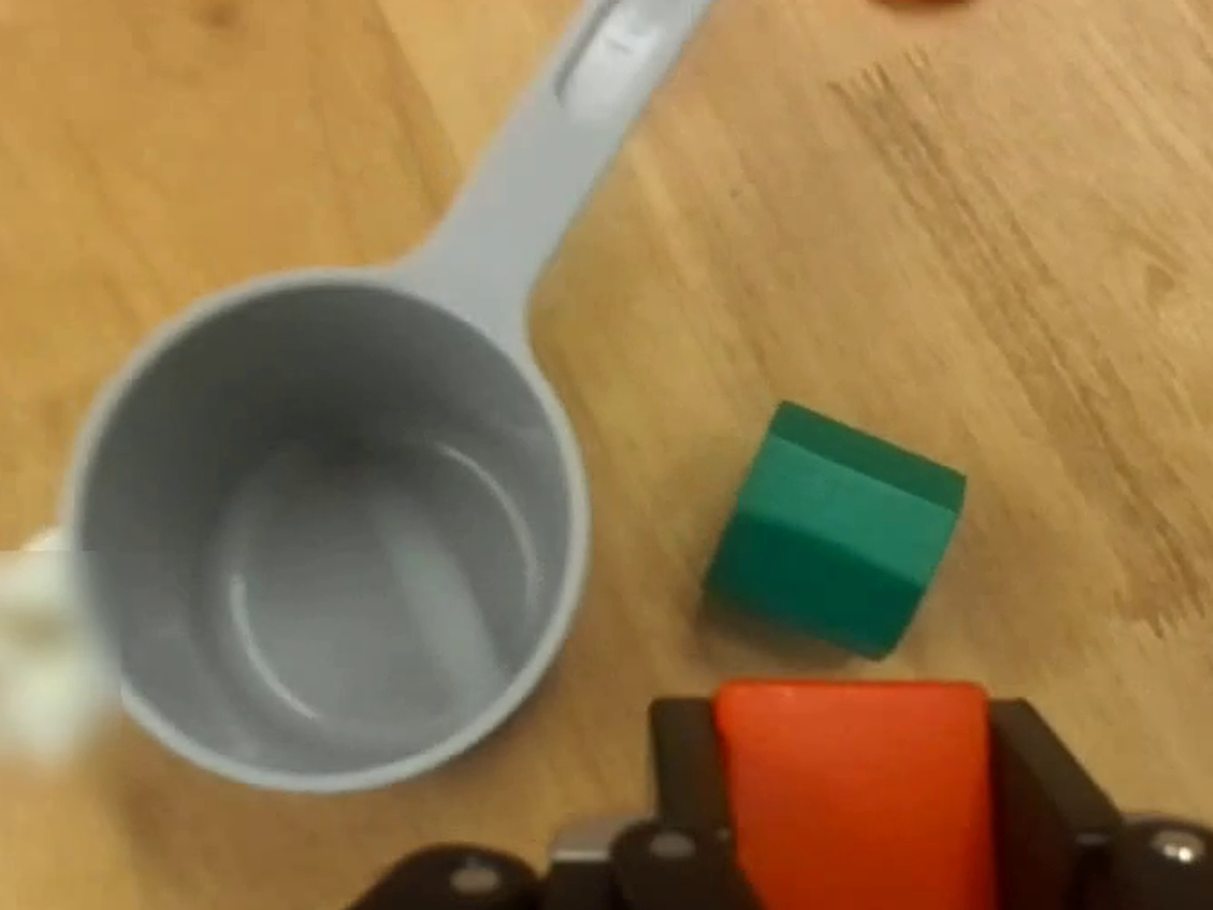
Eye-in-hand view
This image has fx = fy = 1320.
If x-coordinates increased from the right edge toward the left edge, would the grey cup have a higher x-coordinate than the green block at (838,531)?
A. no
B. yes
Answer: B. yes
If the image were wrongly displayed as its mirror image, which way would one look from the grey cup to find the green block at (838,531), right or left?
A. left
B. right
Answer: A. left
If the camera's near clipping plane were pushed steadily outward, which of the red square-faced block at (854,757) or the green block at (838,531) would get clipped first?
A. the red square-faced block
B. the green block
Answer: A. the red square-faced block
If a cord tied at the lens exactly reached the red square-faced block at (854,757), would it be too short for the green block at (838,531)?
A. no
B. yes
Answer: B. yes
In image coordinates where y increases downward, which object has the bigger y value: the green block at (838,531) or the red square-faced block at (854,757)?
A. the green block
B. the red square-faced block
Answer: B. the red square-faced block
